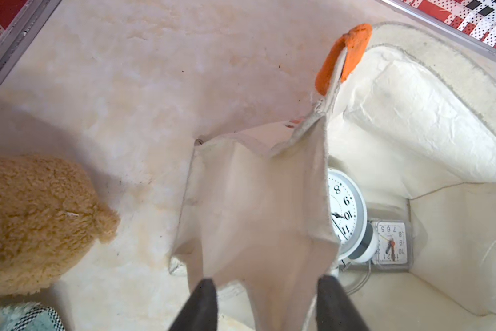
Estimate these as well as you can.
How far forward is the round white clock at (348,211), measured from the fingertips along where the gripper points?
22.5 centimeters
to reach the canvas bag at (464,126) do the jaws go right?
Yes
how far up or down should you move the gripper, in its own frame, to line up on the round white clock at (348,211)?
Down: 17.2 centimeters
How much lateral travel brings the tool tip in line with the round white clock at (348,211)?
Right: 10.4 centimeters
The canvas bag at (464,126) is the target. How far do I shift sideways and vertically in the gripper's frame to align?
Right: 18.1 centimeters and down: 3.7 centimeters
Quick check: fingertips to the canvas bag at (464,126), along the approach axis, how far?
18.0 centimeters
